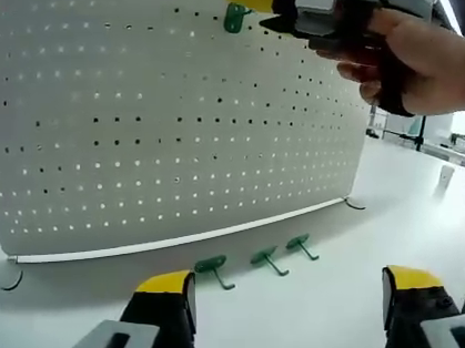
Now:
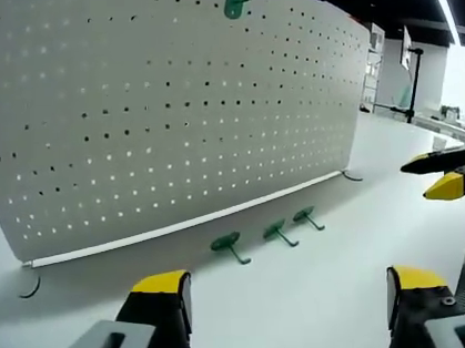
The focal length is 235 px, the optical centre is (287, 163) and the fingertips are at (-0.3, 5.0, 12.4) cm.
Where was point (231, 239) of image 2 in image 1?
[216, 263]
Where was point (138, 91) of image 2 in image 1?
[151, 102]
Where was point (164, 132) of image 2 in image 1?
[175, 145]
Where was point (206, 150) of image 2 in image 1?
[216, 166]
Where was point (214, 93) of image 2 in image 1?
[226, 111]
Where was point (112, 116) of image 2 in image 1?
[124, 124]
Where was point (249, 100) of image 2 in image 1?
[260, 120]
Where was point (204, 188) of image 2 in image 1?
[210, 205]
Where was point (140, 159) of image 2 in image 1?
[146, 169]
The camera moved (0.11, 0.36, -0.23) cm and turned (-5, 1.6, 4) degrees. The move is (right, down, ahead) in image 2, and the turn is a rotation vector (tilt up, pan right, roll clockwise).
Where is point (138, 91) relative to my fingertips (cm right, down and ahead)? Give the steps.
Match in image 1: (151, 102)
Lens distortion: too large to triangulate
Depth by eye ≈ 21.5 cm
Right of the camera ≈ -16.6 cm
Down from the camera ≈ -8.1 cm
From the fingertips = (right, down, depth) - fingertips = (-16.6, -8.1, 21.5) - (-0.3, 5.0, 12.4) = (-16.3, -13.1, 9.1) cm
Is that point where the fingertips would close? no
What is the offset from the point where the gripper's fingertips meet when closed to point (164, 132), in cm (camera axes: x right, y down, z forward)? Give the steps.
Match in image 1: (175, 145)
Lens distortion: too large to triangulate
Depth by eye ≈ 25.6 cm
Right of the camera ≈ -14.8 cm
Down from the camera ≈ -3.8 cm
From the fingertips = (right, down, depth) - fingertips = (-14.8, -3.8, 25.6) - (-0.3, 5.0, 12.4) = (-14.5, -8.8, 13.2) cm
Is that point where the fingertips would close? no
